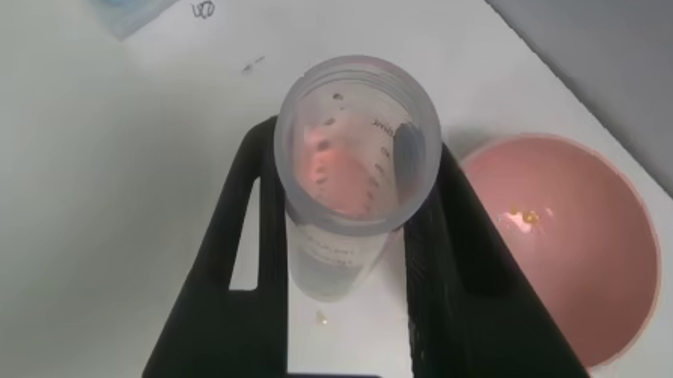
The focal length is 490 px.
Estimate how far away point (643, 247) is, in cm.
31.2
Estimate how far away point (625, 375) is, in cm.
36.0
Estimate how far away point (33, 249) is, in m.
0.356
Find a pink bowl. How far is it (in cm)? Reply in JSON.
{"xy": [563, 205], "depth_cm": 35.0}
